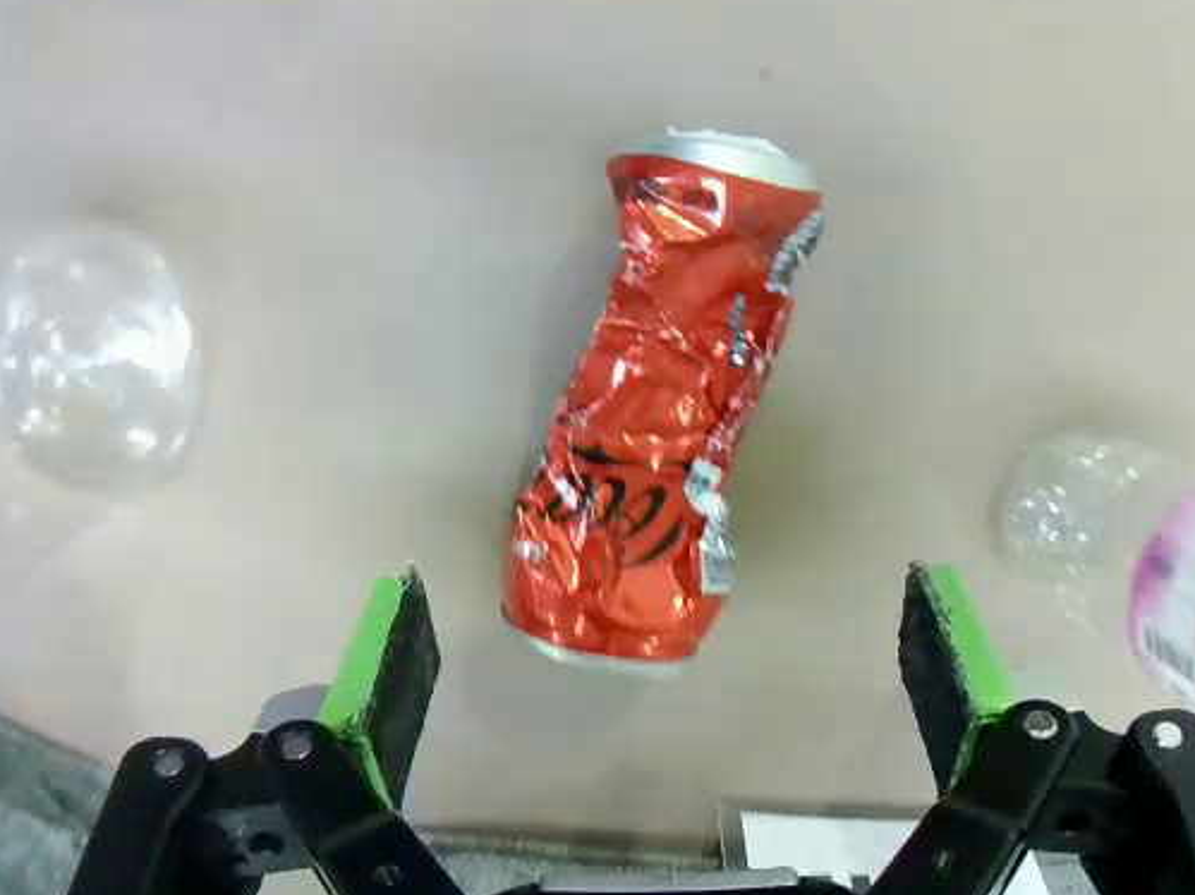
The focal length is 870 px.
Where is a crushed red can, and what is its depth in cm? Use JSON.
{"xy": [621, 558], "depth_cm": 19.8}
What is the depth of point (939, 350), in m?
0.246
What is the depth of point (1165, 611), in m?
0.164
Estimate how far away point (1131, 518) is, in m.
0.195
